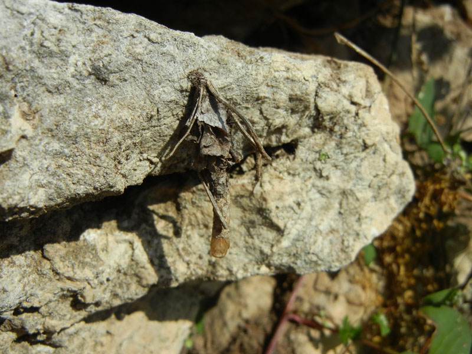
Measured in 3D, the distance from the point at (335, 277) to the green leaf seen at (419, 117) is 0.029m.
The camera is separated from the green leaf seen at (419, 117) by 0.087m.
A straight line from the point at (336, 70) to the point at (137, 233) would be 0.033m long.
